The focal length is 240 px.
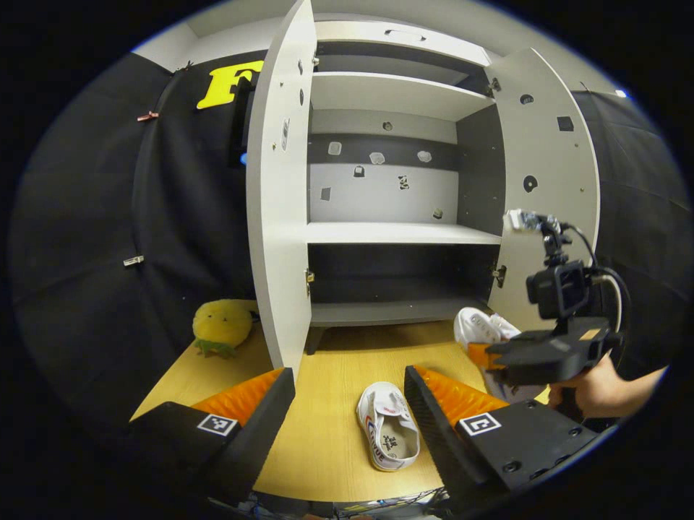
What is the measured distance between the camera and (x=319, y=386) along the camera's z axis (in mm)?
408

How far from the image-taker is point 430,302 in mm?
543

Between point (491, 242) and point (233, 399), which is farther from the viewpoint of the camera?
point (491, 242)

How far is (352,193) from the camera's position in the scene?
0.69m

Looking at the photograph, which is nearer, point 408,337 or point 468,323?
point 468,323

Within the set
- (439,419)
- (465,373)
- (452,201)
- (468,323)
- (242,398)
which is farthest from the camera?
(452,201)

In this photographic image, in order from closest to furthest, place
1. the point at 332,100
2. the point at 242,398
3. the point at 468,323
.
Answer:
the point at 242,398, the point at 468,323, the point at 332,100

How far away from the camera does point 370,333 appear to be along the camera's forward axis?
1.983ft

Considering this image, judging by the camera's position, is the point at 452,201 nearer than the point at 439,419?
No

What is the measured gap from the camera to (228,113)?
2.032 feet

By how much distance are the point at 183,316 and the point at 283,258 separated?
2.809 feet

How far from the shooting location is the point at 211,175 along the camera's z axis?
2.241 feet

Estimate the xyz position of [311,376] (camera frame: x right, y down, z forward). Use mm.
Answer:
(-78, 287, 438)

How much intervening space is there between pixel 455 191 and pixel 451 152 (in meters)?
0.16

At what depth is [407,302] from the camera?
1.782ft

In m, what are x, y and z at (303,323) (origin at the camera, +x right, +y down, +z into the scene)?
(-0.077, 0.127, 0.390)

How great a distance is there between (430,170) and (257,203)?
65.4cm

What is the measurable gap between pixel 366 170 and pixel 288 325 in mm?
579

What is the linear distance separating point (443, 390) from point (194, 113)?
112.7 centimetres

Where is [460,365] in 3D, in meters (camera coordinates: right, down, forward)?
(0.272, 0.284, 0.450)

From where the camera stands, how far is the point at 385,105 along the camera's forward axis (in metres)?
0.55

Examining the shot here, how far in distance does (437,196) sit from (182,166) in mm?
940

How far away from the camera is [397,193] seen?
687mm
